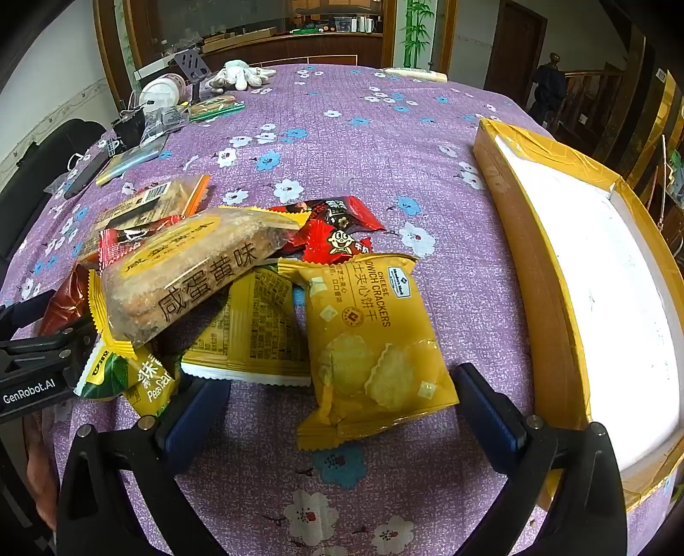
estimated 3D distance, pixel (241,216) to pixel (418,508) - 15.1 cm
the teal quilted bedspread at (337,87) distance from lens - not in the image
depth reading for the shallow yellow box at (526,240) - 12.5 cm
